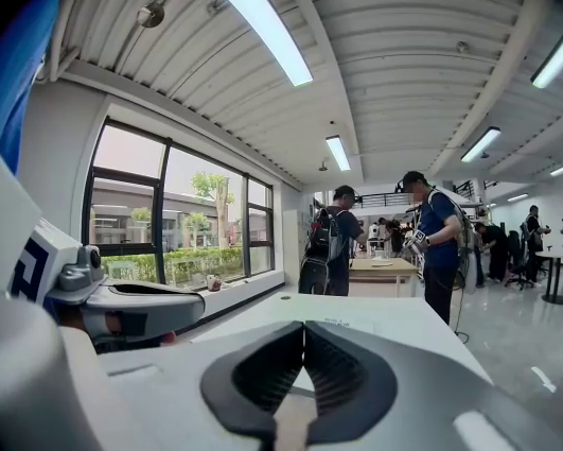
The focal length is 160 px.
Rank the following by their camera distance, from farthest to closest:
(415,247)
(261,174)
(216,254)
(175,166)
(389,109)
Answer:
(261,174) → (216,254) → (175,166) → (389,109) → (415,247)

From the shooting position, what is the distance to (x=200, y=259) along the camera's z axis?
8.165ft

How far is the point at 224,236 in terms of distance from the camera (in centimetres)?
295.3

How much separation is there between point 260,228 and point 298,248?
1027 mm

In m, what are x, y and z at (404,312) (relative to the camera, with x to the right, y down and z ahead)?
(0.481, 0.339, 0.459)

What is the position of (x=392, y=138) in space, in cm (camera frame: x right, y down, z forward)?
(197.4, -167.4, 235.7)

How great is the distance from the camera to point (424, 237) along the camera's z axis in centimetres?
83.3

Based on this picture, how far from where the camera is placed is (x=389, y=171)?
366.1 cm

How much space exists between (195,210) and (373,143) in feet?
11.171

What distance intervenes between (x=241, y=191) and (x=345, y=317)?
3.259 meters

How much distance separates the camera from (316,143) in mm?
2848

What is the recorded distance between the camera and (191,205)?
7.980 feet

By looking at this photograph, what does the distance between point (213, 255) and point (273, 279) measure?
4.690 feet

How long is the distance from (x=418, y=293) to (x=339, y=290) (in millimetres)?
2288

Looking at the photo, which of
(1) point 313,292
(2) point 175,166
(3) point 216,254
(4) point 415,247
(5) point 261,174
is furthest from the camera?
(5) point 261,174

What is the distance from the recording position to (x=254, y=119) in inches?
88.10

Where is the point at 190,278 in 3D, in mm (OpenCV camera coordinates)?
(-1443, 789, 2282)

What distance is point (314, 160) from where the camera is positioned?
11.533 feet

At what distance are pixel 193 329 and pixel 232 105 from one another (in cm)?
306.3

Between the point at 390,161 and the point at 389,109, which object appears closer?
the point at 389,109

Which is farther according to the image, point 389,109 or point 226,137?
point 226,137

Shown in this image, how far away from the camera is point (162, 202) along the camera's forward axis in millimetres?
1932
